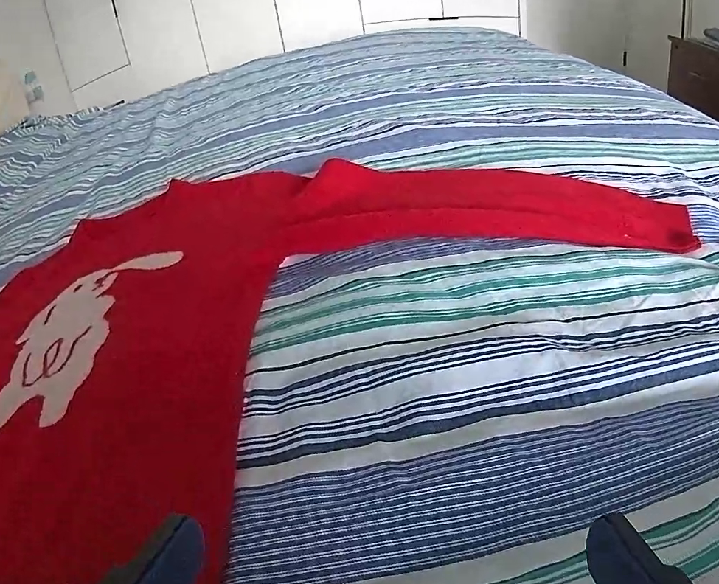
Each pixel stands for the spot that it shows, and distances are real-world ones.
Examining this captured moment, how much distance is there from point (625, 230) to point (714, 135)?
359 millimetres

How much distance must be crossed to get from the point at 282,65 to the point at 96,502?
130.3 centimetres

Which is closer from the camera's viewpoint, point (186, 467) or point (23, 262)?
point (186, 467)

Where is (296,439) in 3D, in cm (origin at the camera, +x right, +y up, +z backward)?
(-2.9, -6.6, -19.6)

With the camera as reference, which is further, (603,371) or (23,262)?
(23,262)

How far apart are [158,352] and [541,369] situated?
22.4 centimetres

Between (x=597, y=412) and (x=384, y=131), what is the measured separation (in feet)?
1.41

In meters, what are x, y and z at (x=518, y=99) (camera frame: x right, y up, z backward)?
(0.216, 0.284, -0.579)

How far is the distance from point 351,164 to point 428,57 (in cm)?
72.3

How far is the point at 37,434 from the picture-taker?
0.23 m

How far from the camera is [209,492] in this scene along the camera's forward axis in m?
0.18

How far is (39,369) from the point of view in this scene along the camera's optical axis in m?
0.29

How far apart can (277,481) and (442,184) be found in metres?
0.29

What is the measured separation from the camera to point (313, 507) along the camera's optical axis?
164 millimetres

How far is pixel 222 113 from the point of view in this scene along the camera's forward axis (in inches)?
32.93

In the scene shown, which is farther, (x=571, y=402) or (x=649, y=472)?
(x=571, y=402)

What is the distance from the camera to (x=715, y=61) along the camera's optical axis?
3.885 feet

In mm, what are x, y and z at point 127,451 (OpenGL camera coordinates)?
(-124, -77, -205)

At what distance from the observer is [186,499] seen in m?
0.18

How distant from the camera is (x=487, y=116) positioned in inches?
20.61

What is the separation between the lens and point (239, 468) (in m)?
0.19

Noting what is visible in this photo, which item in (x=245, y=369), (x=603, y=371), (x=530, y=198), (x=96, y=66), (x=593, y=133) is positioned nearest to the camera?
(x=603, y=371)

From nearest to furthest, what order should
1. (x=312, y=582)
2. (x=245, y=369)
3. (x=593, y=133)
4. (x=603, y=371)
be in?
(x=312, y=582) < (x=603, y=371) < (x=245, y=369) < (x=593, y=133)
